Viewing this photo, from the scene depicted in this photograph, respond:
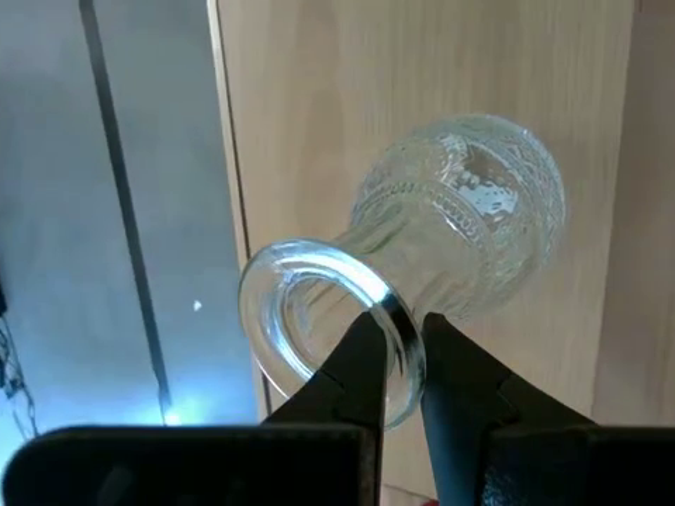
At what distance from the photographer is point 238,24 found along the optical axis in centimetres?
24.0

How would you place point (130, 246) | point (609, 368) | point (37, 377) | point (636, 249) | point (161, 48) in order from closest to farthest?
1. point (636, 249)
2. point (609, 368)
3. point (161, 48)
4. point (130, 246)
5. point (37, 377)

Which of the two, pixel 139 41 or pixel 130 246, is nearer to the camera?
pixel 139 41

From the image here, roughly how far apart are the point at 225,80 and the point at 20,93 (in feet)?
6.827

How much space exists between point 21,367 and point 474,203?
121.43 inches

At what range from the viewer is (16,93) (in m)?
1.887

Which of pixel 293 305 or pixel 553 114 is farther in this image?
pixel 553 114

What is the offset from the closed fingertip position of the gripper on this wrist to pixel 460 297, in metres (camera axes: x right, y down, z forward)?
(0.018, -0.008, 0.017)

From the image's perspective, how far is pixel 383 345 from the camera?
8.7 centimetres

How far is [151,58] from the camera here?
1488 mm

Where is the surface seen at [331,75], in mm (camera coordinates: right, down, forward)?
(-3, -86, 222)

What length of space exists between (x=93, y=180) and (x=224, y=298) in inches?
28.11

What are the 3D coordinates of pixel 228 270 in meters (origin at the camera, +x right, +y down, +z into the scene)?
(-0.372, 0.061, 1.592)

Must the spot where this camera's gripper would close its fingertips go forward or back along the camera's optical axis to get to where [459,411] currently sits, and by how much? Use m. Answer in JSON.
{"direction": "back", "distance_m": 0.035}

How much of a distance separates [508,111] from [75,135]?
6.414ft

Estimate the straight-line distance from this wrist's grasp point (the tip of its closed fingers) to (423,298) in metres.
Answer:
0.012

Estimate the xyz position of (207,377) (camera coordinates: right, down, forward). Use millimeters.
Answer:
(-510, 492, 1821)

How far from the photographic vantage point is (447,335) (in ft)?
0.298

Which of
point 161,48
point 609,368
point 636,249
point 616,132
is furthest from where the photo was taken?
point 161,48

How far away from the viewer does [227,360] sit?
173.6cm

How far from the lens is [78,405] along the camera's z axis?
239.5cm

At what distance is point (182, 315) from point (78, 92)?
2.943ft

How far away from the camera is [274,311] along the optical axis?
0.109 metres

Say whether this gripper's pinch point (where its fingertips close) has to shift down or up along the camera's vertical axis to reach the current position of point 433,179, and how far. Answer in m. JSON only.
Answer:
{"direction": "up", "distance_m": 0.041}

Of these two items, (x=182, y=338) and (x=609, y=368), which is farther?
(x=182, y=338)

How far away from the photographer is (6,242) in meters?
2.261

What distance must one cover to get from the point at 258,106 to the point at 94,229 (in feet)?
6.195
